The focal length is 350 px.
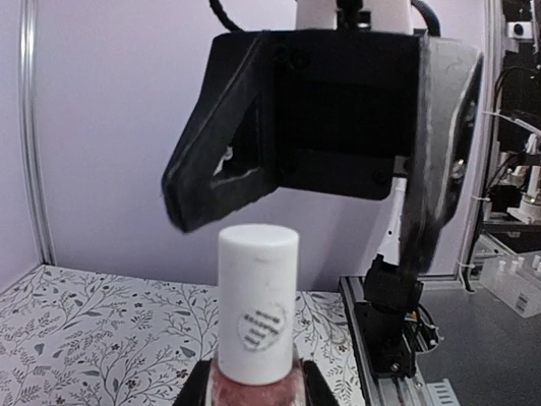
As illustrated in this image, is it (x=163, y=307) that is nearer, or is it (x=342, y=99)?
(x=342, y=99)

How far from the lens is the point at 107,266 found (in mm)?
764

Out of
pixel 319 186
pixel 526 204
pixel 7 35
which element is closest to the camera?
pixel 319 186

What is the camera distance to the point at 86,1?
59.6cm

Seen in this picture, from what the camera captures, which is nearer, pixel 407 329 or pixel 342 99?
pixel 342 99

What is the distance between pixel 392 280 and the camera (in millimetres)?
467

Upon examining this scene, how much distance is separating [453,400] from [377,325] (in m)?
0.169

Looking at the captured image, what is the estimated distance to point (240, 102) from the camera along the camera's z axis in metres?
0.101

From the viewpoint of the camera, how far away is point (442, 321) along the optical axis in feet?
1.886

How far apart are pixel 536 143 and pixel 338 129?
824mm

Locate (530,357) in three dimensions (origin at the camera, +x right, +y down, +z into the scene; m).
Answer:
(0.450, 0.265, 0.442)

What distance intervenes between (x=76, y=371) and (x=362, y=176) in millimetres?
499

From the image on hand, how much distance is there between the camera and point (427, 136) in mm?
73

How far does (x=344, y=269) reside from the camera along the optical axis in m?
0.746

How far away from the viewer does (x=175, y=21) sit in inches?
23.90

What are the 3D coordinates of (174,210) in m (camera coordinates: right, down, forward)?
(-0.022, 0.002, 0.076)

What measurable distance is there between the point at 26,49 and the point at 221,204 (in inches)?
32.74

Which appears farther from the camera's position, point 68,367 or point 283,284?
point 68,367

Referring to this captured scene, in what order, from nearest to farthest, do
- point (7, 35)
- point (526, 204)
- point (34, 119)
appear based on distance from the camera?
point (7, 35) → point (34, 119) → point (526, 204)

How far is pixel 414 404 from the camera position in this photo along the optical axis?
390 mm

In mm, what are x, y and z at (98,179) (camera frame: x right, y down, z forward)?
(-383, -52, 706)

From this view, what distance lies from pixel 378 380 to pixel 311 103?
1.474ft

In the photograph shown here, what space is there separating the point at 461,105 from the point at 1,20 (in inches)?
33.55
